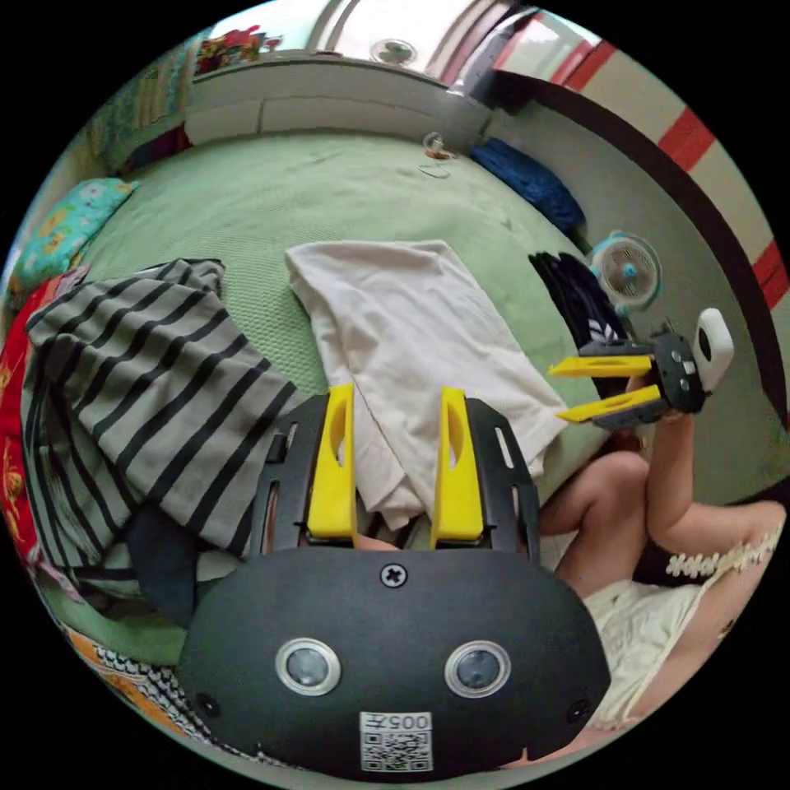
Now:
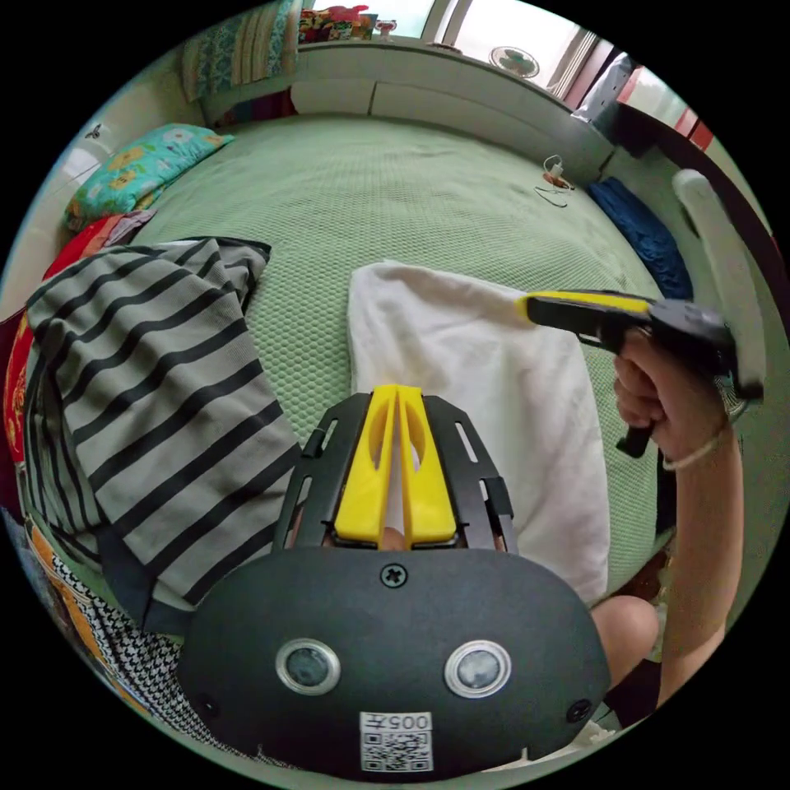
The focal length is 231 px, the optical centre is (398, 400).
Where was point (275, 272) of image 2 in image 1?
[231, 278]
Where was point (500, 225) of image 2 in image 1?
[392, 207]
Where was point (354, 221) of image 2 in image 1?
[279, 229]
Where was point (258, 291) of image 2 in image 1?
[223, 293]
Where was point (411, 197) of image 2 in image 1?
[317, 201]
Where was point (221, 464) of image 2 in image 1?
[238, 405]
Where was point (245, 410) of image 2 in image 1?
[246, 365]
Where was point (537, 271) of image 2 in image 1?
[428, 233]
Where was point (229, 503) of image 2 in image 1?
[248, 440]
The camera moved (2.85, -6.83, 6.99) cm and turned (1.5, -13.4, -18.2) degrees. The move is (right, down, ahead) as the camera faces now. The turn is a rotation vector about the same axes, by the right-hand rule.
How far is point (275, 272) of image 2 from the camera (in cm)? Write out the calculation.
In image 1: (231, 278)
Lens distortion: too large to triangulate
Depth ≈ 19.4 cm
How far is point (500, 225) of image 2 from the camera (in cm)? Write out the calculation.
In image 1: (392, 207)
Lens distortion: too large to triangulate
Depth ≈ 28.8 cm
